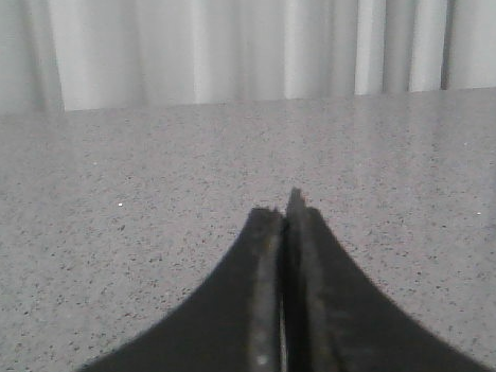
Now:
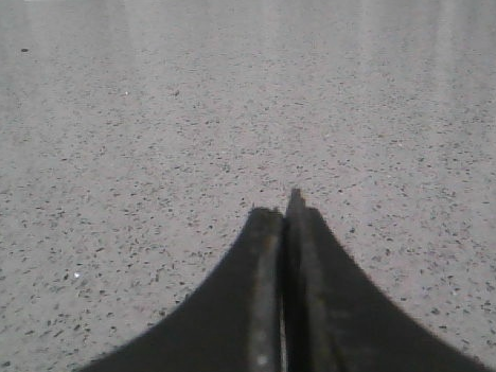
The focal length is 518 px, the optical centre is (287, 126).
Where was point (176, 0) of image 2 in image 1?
[116, 109]
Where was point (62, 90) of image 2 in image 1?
[12, 230]
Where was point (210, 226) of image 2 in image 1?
out of view
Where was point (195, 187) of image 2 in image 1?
hidden
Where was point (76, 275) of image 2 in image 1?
out of view
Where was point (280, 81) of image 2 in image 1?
[212, 207]
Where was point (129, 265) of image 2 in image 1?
out of view
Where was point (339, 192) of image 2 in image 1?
hidden
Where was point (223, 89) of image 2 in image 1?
[161, 220]
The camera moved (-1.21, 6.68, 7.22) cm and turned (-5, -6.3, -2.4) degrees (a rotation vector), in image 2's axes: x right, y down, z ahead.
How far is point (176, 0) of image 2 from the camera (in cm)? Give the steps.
Same point in image 1: (116, 109)
Lens distortion: small
With the camera's turn undone = (116, 109) rotated by (5, 6.3, 2.4) degrees = (178, 59)
Shift in y = 59 − 0 = 59 px
Pixels from centre = 59 − 126 = -67 px
Depth = (focal length × move down − pixels from centre × move ahead) ÷ shift = (518 × 6.68 − (-67) × 7.22) ÷ 59 = (3460.24 − (-483.74)) ÷ 59 = 3943.98 ÷ 59 = 66.8 cm
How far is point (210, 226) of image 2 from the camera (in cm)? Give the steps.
Same point in image 1: out of view, so can't triangulate
Estimated depth ≈ 24.5 cm
